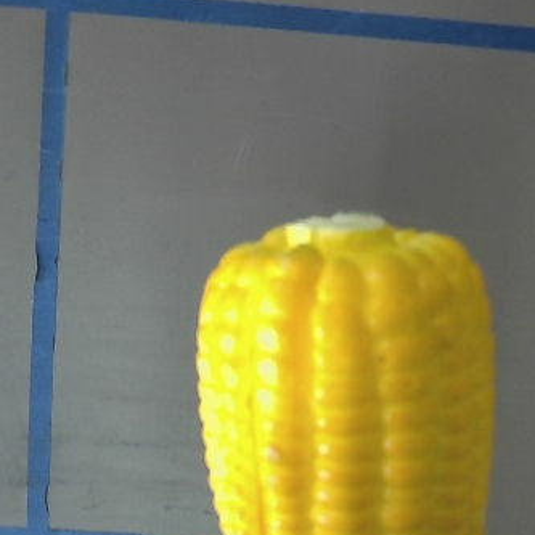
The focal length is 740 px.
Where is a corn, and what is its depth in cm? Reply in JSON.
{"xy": [344, 331], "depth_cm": 10.8}
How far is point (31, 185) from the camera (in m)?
0.319
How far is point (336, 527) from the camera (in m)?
0.116
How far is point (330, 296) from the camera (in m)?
0.110
